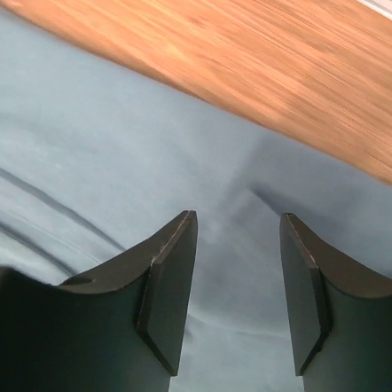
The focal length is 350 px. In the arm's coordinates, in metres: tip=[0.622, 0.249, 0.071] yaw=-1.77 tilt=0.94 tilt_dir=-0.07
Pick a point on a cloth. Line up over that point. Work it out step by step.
Cloth: pixel (91, 162)
Going straight down, the gripper lands at: (251, 216)
Offset right in the picture ≈ -0.099 m
Offset up in the picture ≈ 0.031 m
Picture right, in the arm's axes = (cos(yaw), sin(yaw)) = (cos(-1.77), sin(-1.77)) = (-0.198, -0.980)
Picture up, in the arm's axes = (-sin(yaw), cos(yaw)) = (0.980, -0.198)
Move = offset right · picture right + offset up · picture up = -0.099 · (-0.198, -0.980) + 0.031 · (0.980, -0.198) = (0.050, 0.091) m
Target = tip + move = (0.622, 0.249) + (0.050, 0.091) = (0.672, 0.340) m
Distance to move = √(0.050² + 0.091²) = 0.104 m
Lined up before the move (within 0.02 m)? 0.104 ≥ 0.02, so no
